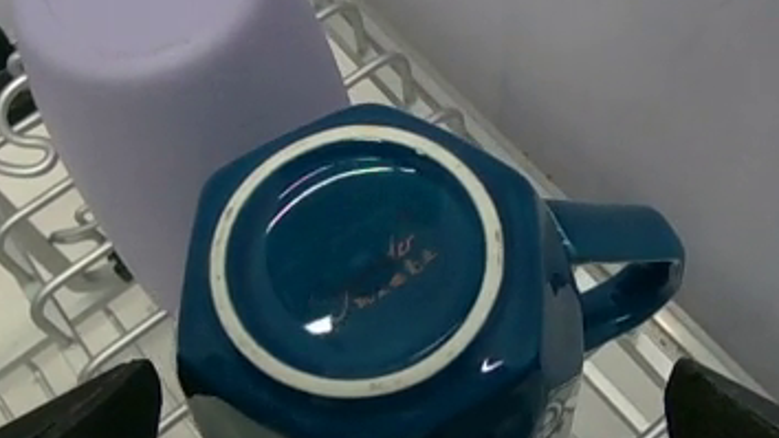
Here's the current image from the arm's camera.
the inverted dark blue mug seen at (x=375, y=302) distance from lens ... 135 mm
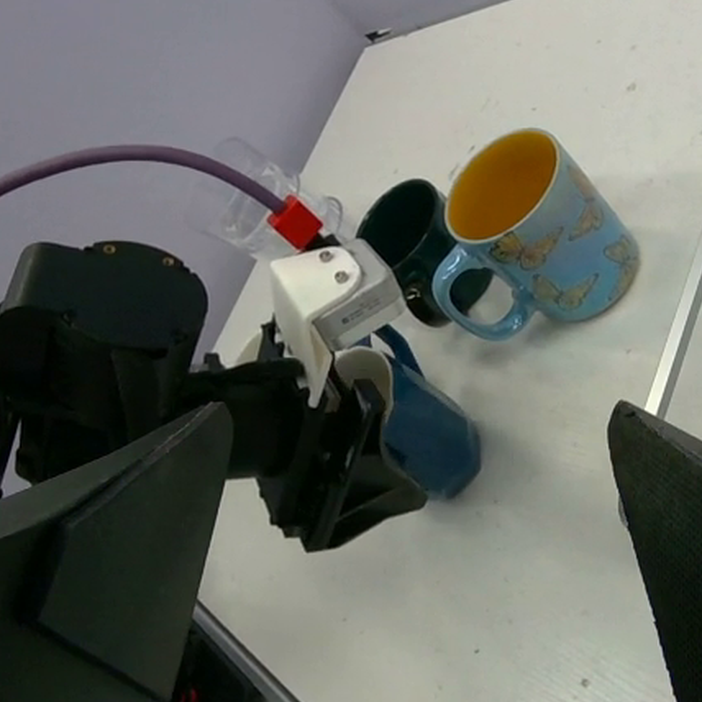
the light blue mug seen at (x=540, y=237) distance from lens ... 381 mm
